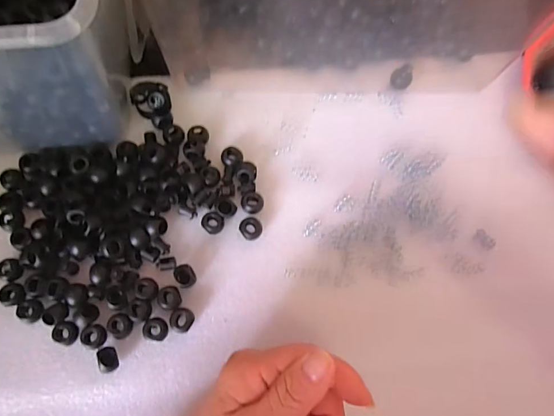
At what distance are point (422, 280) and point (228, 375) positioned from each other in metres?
0.169

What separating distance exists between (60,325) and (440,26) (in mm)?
407

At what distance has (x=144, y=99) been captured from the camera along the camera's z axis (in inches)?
13.16

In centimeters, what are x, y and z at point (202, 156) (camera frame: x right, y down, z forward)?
(-6.1, -4.1, 32.2)

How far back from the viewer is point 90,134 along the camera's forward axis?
30.4 centimetres

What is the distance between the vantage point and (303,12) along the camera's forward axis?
371 millimetres

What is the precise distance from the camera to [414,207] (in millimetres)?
325

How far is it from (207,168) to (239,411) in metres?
0.183

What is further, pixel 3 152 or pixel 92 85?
pixel 3 152

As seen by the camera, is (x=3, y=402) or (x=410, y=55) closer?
(x=3, y=402)

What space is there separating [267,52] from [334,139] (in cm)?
10.5

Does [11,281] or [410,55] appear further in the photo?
[410,55]

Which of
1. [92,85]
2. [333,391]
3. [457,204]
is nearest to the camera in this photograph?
[333,391]

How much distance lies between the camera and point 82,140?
1.012ft

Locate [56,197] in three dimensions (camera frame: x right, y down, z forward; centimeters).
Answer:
(-17.2, -0.7, 30.0)

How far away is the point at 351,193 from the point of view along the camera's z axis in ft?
1.065

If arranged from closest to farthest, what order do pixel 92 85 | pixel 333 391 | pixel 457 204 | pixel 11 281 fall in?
pixel 333 391 → pixel 92 85 → pixel 11 281 → pixel 457 204

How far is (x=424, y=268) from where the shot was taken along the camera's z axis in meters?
0.307

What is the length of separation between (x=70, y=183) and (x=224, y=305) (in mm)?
153

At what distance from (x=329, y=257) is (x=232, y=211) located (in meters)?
0.083

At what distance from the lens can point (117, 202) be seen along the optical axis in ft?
0.977

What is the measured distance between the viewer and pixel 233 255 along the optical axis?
303mm

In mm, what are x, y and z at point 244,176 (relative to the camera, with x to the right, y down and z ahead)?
(-26, -24, 314)
